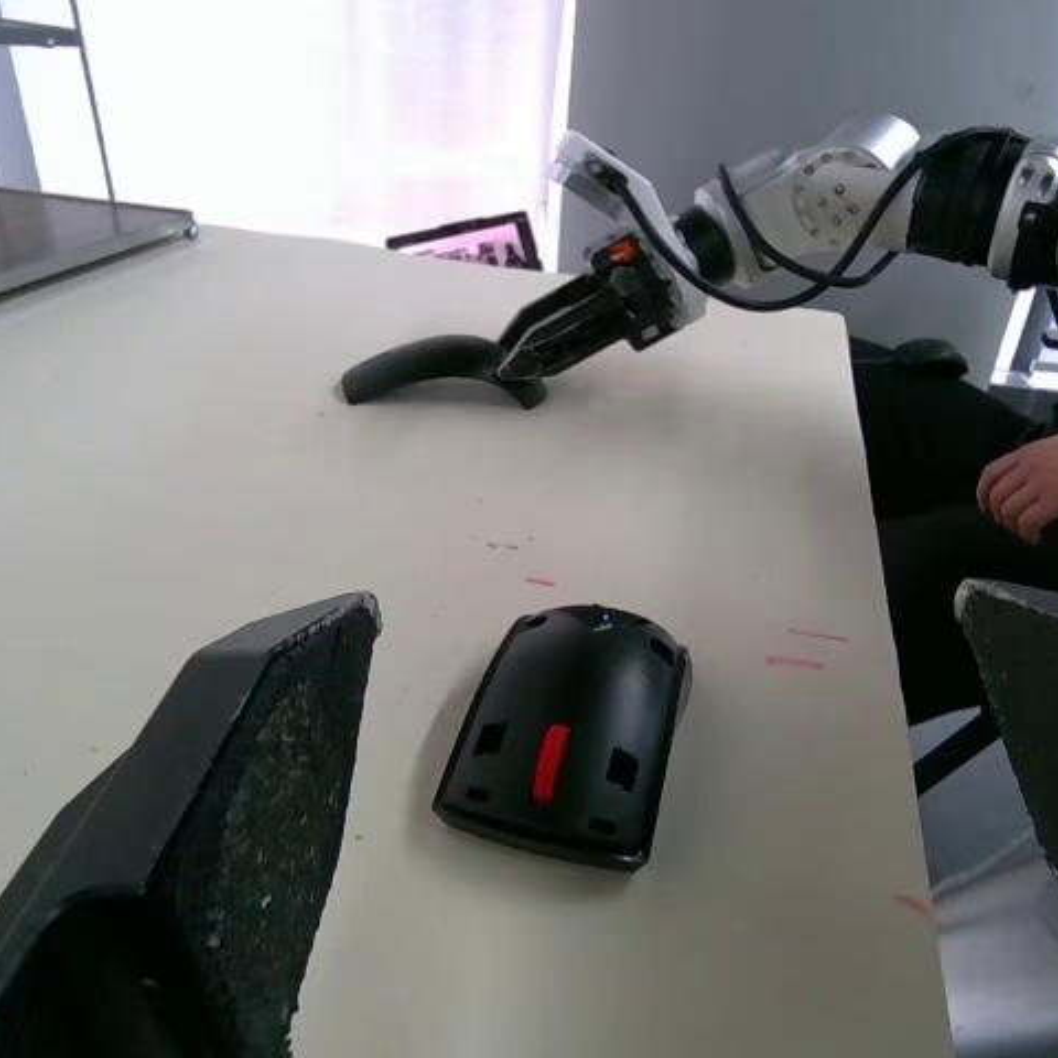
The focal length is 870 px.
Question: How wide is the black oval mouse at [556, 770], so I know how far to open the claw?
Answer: approx. 5.5 centimeters

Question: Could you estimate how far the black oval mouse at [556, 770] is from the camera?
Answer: approx. 21.9 centimeters

